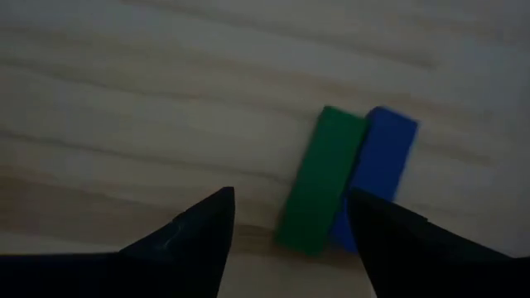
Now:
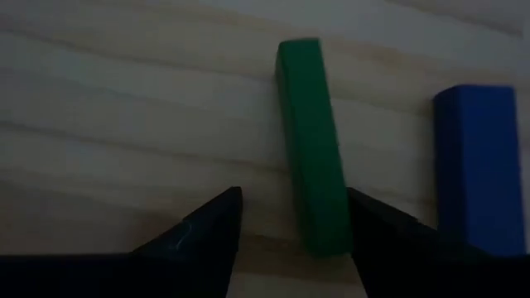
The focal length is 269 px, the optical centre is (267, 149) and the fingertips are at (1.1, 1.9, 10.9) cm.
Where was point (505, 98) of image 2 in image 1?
[408, 126]
